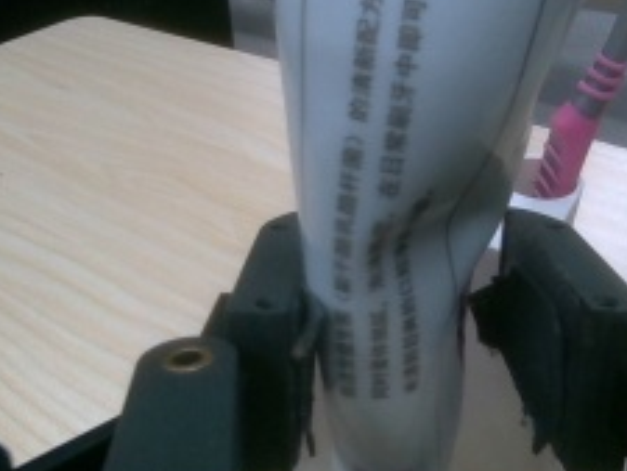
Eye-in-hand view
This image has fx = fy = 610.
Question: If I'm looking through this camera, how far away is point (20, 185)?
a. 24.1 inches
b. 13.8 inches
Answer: b. 13.8 inches

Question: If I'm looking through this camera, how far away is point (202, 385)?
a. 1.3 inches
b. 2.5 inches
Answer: b. 2.5 inches

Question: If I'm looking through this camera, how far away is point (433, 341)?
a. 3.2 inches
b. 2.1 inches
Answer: a. 3.2 inches

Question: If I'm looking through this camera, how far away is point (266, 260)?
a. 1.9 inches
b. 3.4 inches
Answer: b. 3.4 inches

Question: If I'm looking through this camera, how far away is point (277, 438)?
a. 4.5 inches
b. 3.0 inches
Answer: b. 3.0 inches

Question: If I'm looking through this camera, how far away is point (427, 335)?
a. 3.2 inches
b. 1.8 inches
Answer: a. 3.2 inches

